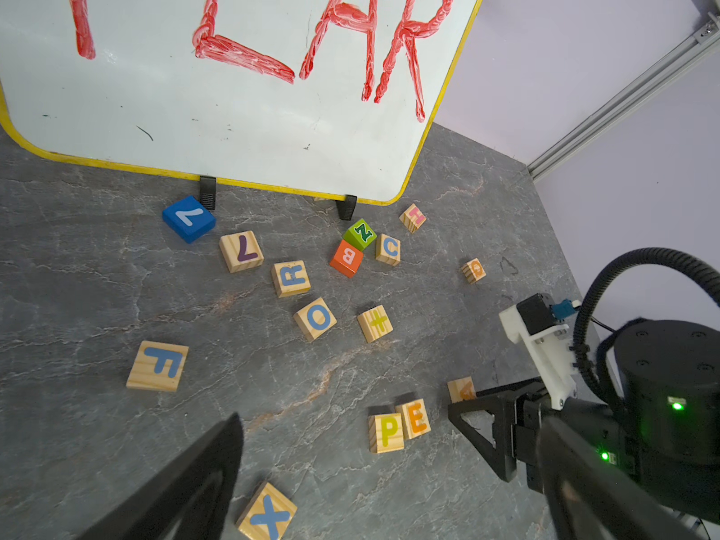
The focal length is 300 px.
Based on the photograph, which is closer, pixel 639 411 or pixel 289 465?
pixel 639 411

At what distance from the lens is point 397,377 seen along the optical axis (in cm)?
34.0

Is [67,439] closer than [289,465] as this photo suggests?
Yes

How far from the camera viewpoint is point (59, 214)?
254 millimetres

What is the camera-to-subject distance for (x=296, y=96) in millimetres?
287

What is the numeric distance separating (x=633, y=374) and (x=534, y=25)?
566 millimetres

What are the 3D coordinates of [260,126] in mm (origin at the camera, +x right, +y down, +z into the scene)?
(-92, -127, 291)

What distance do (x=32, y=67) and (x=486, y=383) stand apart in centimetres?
51.1

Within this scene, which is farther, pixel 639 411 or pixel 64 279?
pixel 64 279

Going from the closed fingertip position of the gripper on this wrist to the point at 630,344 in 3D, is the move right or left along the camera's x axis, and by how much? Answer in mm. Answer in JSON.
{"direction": "right", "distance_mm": 157}

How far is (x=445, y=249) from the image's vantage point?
470mm

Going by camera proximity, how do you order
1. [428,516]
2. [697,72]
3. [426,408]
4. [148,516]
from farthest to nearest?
[697,72] → [426,408] → [428,516] → [148,516]

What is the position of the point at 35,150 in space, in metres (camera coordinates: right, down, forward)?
(-0.243, -0.085, 0.245)

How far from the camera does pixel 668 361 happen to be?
154 millimetres

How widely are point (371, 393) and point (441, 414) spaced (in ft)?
0.315

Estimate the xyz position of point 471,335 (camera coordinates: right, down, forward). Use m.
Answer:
(0.161, 0.087, 0.424)

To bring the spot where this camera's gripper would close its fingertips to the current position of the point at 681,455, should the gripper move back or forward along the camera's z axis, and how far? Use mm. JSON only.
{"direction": "forward", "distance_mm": 54}

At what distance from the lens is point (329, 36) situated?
0.875ft

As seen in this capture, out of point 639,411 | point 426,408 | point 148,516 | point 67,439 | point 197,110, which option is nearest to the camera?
point 148,516

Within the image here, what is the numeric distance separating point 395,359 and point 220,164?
26.3 cm

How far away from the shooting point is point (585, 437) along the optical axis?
0.700ft

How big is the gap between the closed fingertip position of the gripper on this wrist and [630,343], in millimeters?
176

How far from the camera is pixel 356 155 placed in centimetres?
34.5

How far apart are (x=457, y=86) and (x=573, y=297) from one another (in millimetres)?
470

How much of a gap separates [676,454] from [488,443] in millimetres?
134

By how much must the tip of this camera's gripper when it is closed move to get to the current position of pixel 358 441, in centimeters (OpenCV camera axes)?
(-0.7, 10.4, 19.8)

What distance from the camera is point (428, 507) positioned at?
11.76 inches
